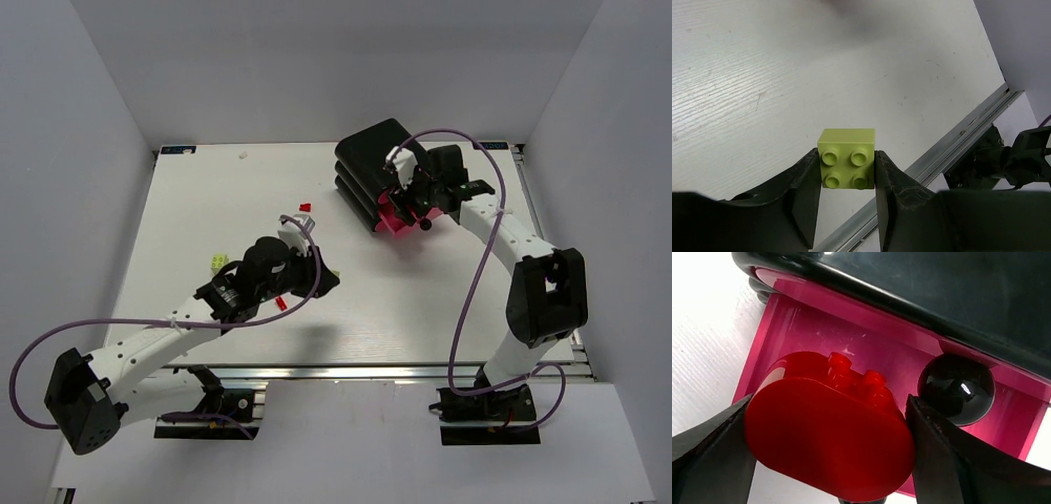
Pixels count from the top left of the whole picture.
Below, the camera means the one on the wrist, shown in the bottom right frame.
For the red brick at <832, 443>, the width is 5.8 cm.
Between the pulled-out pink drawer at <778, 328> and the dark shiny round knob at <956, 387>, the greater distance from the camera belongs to the pulled-out pink drawer.
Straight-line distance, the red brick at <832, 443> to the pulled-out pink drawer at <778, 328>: 9.1 cm.
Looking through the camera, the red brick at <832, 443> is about 11.9 cm away.
